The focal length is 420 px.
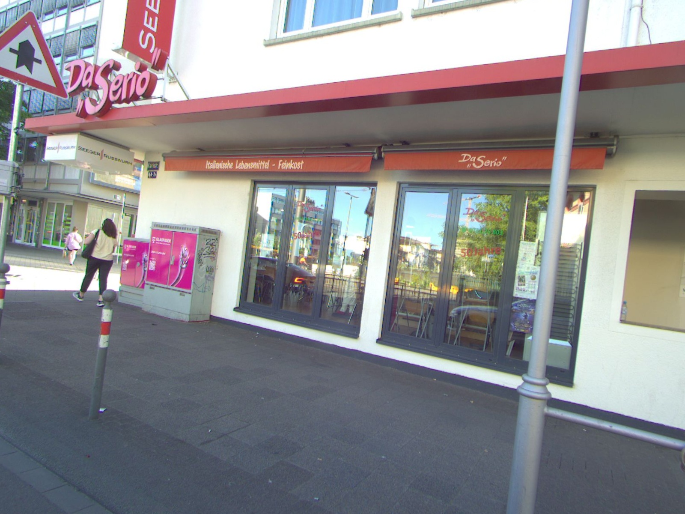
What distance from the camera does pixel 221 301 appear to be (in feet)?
26.9

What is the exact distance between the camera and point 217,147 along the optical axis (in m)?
8.28

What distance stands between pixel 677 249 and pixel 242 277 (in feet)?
23.5

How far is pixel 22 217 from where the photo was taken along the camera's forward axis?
2894cm

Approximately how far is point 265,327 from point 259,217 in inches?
81.8

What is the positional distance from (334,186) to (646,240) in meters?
4.99

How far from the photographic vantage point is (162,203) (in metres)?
9.36

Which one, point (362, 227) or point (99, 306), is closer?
point (99, 306)

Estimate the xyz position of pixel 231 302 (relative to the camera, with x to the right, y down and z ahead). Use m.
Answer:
(-2.08, 0.82, 8.03)

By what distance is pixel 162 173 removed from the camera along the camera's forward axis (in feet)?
30.8

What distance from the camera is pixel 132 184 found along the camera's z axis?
1066 inches

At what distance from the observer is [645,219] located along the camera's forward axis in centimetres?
643

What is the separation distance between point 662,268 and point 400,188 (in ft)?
13.7

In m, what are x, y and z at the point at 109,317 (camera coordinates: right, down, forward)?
(-4.17, 1.04, 7.70)

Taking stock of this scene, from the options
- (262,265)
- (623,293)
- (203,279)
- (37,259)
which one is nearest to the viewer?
(623,293)

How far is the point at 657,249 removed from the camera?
6.31m

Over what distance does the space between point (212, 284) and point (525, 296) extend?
564cm

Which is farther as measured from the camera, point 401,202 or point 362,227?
point 362,227

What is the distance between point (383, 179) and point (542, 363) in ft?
11.1

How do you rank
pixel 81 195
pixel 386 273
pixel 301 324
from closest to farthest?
1. pixel 386 273
2. pixel 301 324
3. pixel 81 195

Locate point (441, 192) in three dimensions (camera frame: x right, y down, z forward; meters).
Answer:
(1.44, -0.90, 6.10)

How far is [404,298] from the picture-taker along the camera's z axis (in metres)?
7.06

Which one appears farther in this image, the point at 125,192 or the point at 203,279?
the point at 125,192
